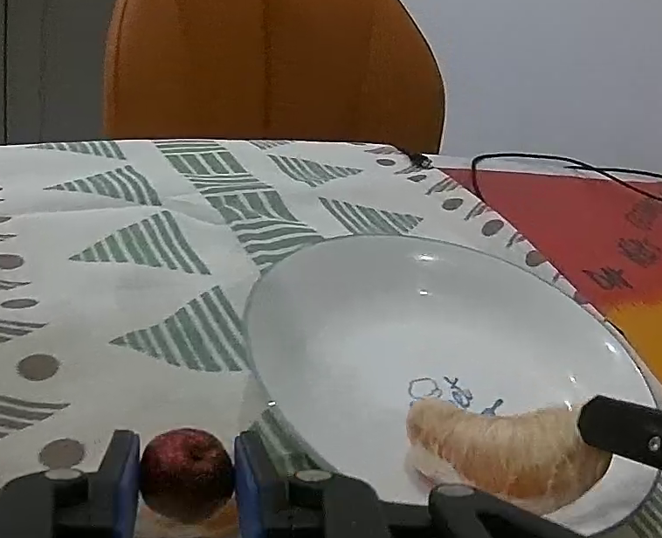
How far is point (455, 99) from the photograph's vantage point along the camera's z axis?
1331 millimetres

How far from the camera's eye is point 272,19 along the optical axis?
813 mm

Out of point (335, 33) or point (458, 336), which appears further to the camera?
point (335, 33)

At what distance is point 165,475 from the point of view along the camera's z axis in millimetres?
128

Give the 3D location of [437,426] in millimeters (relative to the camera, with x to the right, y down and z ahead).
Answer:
(45, 63, 257)

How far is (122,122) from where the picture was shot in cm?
65.4

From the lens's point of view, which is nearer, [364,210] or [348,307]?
[348,307]

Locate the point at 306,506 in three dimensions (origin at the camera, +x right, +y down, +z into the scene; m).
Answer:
(-0.003, 0.039, 0.103)

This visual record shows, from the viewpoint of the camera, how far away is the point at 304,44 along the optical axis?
2.747 ft

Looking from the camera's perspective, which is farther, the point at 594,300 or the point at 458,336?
the point at 594,300

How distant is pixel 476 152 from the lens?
4.238ft

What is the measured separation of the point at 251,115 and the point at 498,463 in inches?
26.44

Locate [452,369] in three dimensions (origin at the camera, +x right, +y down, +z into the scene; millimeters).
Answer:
(66, 52, 341)

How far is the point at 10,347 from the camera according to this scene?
0.269 meters

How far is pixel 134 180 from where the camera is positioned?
17.41 inches

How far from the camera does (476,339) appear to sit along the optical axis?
1.184 feet

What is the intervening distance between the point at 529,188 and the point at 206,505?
1.922 ft

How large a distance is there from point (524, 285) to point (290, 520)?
0.301 m

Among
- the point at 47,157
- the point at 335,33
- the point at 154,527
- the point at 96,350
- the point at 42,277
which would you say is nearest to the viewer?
the point at 154,527

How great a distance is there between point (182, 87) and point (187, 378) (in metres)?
0.502

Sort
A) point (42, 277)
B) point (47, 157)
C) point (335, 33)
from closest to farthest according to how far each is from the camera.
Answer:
point (42, 277) → point (47, 157) → point (335, 33)

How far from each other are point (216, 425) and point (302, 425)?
49 mm

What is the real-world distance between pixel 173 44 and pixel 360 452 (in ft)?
1.871
